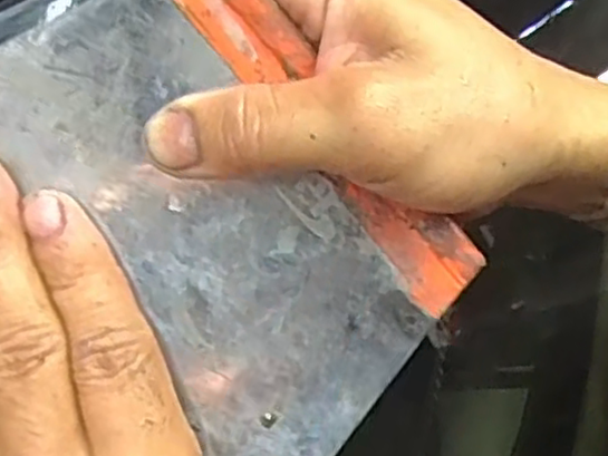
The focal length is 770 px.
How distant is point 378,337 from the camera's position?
216 millimetres

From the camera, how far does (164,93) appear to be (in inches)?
8.15

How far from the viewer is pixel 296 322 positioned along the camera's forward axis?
216 mm

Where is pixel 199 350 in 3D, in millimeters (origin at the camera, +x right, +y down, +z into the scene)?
(-27, 32, 215)

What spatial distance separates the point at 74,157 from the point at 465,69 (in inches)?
4.08

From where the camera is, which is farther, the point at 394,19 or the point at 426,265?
the point at 426,265

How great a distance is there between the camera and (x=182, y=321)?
215 mm

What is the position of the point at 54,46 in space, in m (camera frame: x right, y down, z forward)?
(-0.062, -0.046, 0.201)

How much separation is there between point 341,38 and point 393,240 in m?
0.058

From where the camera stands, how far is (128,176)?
0.696 ft

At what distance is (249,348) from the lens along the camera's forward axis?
0.216 metres

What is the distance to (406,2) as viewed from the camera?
0.624 feet

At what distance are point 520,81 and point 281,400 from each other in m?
0.106

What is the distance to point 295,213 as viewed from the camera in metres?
0.214

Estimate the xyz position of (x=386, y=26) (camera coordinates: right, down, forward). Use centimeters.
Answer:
(2.1, -5.1, 18.9)

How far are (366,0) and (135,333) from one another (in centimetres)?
10.1

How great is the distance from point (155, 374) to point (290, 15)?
0.096 meters

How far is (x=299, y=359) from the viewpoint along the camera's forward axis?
21.6cm

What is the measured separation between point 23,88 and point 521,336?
57.9cm

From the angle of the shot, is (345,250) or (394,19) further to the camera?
(345,250)
